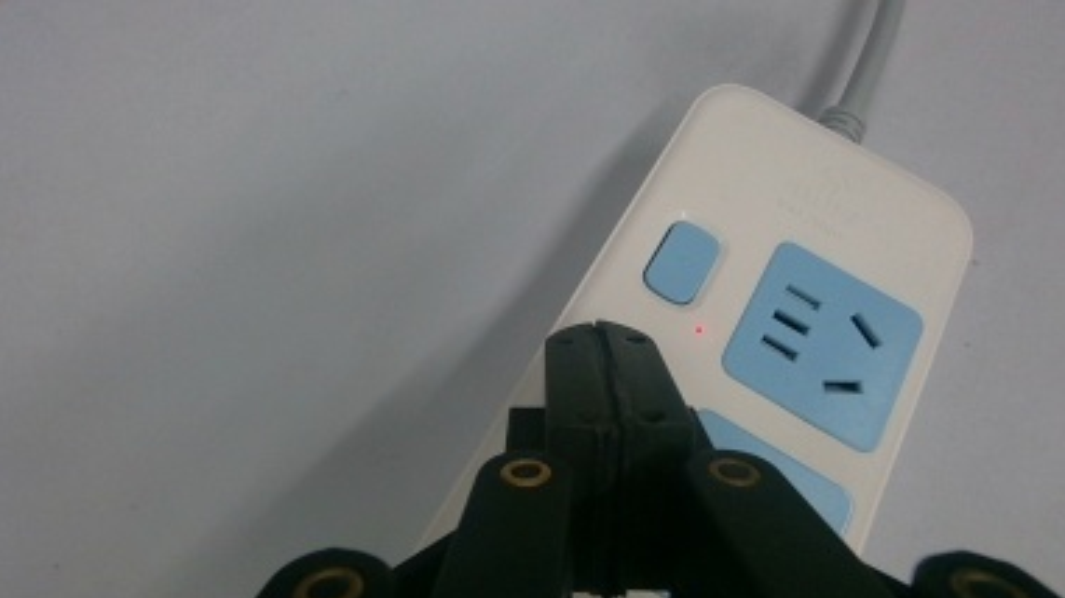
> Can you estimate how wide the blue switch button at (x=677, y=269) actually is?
11 mm.
